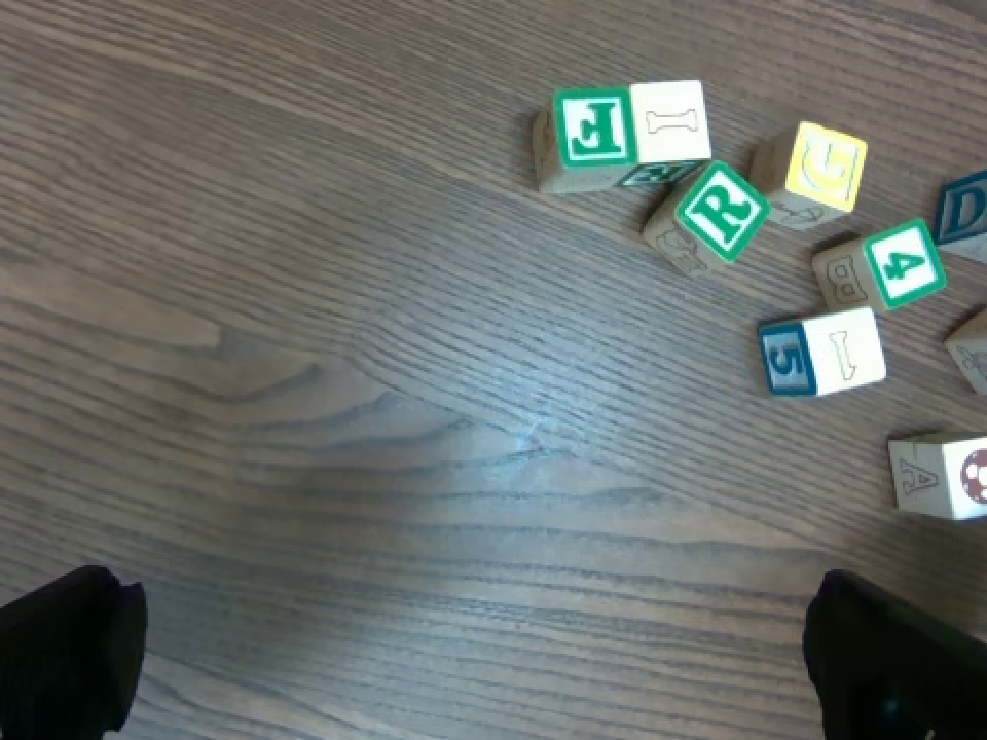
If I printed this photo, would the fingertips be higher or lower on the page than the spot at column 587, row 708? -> Higher
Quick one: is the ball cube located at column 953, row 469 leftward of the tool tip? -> No
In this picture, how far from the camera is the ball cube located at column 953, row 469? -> 25.8 cm
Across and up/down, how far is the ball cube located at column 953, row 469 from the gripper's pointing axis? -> Right: 19.6 cm; down: 7.6 cm
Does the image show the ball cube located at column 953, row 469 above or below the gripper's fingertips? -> Above
